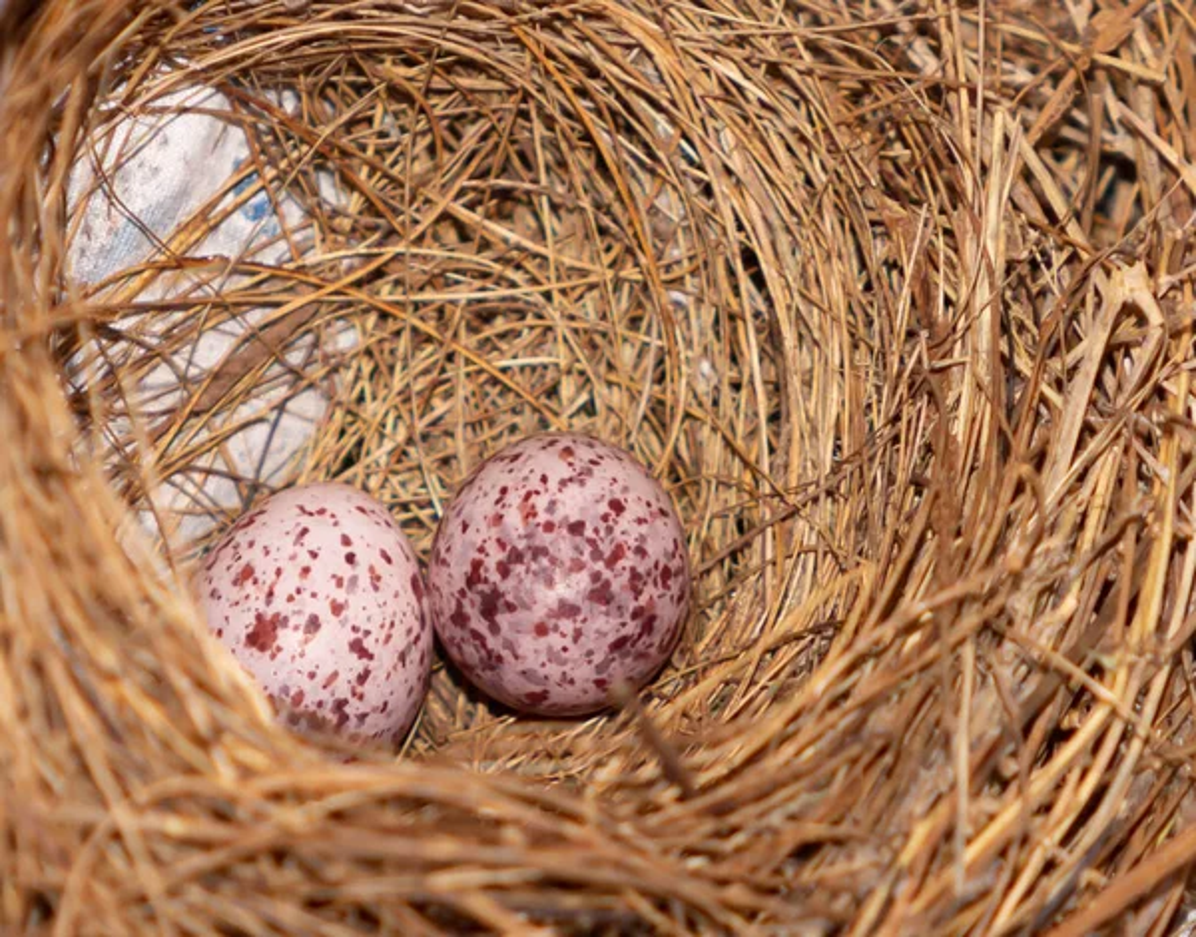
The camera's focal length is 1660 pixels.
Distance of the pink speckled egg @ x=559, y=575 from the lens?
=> 99 mm
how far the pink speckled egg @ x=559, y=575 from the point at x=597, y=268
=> 24 mm
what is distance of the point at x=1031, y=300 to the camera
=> 100 mm
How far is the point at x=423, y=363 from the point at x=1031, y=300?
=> 41 mm
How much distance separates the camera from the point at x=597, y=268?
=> 112 mm
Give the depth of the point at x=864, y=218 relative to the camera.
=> 103 mm
